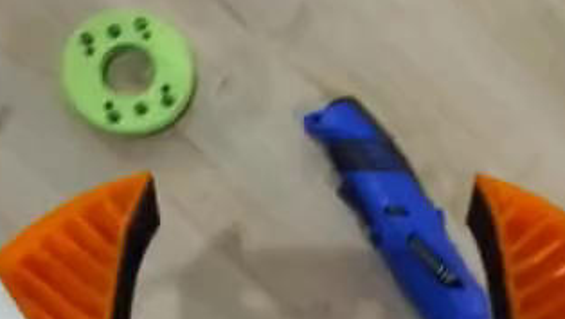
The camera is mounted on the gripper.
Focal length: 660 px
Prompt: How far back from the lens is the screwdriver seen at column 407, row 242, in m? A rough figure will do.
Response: 0.44 metres

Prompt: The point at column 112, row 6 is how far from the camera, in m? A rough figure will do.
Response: 0.48 metres

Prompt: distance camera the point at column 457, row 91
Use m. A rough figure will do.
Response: 0.50 metres

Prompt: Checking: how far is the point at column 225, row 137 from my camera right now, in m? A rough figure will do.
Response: 0.48 metres

